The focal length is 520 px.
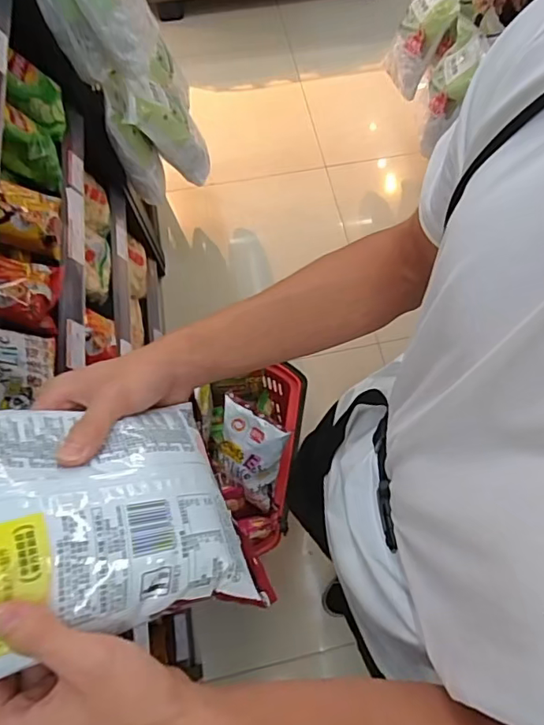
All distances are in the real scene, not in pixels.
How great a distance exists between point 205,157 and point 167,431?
46.49 inches

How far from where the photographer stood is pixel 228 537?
36.7 cm

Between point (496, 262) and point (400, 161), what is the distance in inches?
71.85

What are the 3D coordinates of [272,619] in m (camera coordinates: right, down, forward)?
(0.019, 0.909, 1.899)

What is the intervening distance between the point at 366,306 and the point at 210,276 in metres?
1.377

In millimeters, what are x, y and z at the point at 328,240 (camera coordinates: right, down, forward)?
(222, -458, 1882)

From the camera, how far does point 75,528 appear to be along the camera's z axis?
31.6 centimetres

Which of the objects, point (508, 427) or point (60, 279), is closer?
point (508, 427)

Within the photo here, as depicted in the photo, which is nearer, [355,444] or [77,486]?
[77,486]

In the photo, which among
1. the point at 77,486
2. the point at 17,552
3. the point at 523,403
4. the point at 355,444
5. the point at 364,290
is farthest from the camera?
the point at 355,444

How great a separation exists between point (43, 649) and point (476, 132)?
0.351 m

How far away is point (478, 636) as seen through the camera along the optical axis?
0.281 meters

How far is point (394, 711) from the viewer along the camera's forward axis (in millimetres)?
346

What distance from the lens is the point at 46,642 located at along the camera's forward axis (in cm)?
28.6

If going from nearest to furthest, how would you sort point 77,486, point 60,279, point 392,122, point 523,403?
point 523,403
point 77,486
point 60,279
point 392,122

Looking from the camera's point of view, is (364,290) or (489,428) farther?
(364,290)

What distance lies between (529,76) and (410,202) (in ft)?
5.889

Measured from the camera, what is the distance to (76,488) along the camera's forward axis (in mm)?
332

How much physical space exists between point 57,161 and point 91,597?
95.5 centimetres

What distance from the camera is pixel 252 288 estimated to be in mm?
1837

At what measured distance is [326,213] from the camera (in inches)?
73.52

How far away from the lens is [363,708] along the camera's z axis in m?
0.343

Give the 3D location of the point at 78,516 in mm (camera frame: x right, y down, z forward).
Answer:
(-108, 88, 320)
